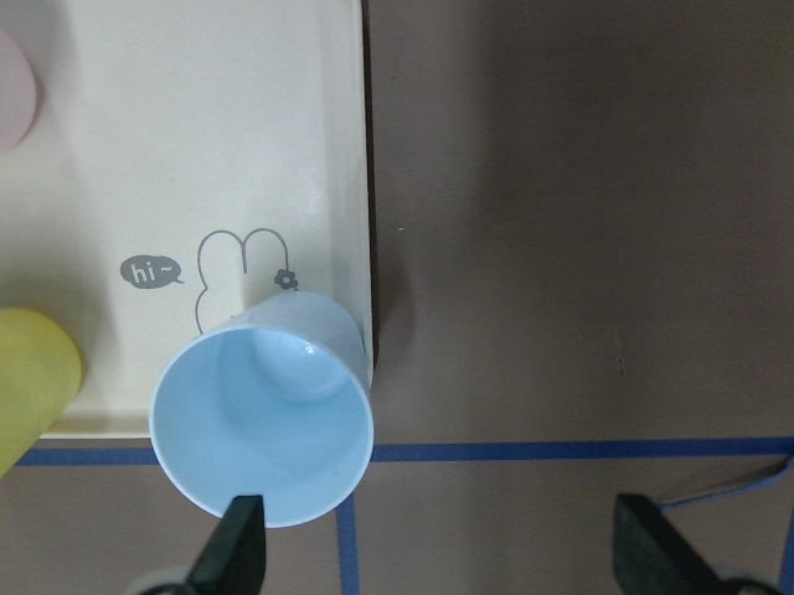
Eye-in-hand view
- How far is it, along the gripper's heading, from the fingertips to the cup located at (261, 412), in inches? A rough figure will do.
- The cup located at (261, 412): 4 inches.
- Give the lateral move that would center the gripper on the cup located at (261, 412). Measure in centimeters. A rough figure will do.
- My estimate is 8 centimeters left.
